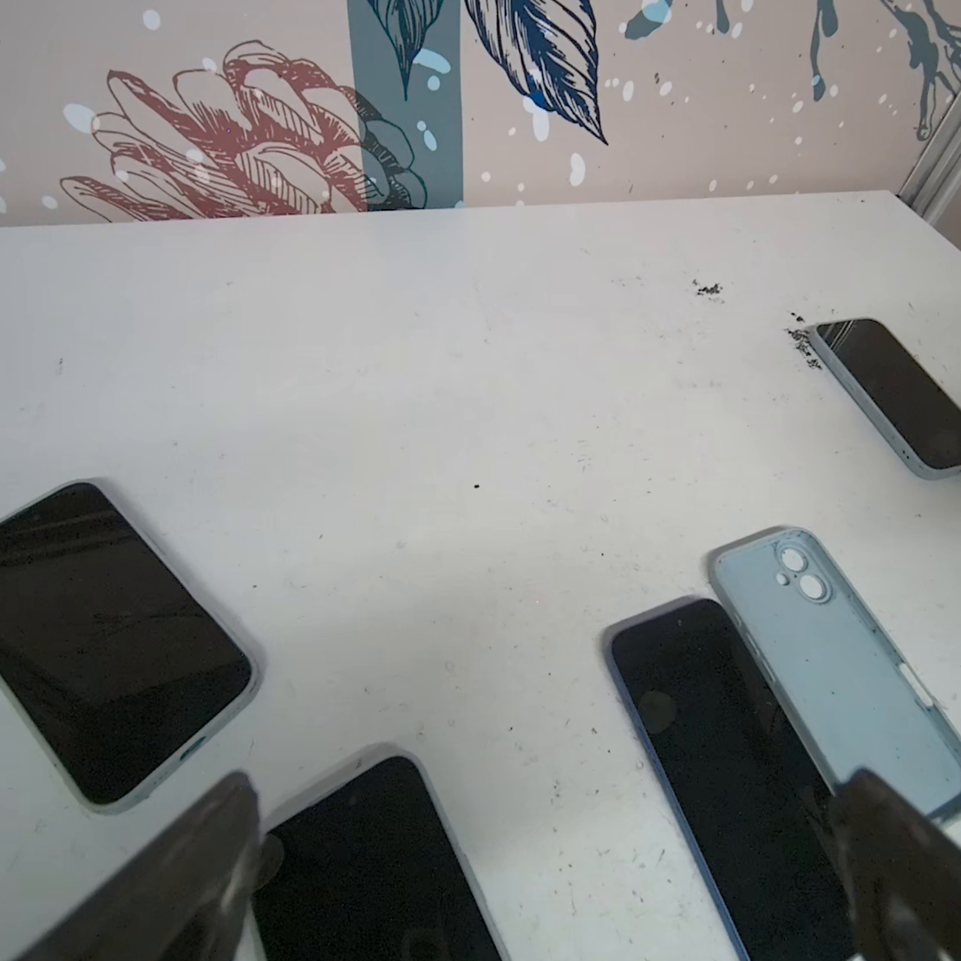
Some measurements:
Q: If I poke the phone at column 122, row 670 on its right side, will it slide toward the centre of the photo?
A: No.
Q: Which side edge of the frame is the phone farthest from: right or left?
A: Right.
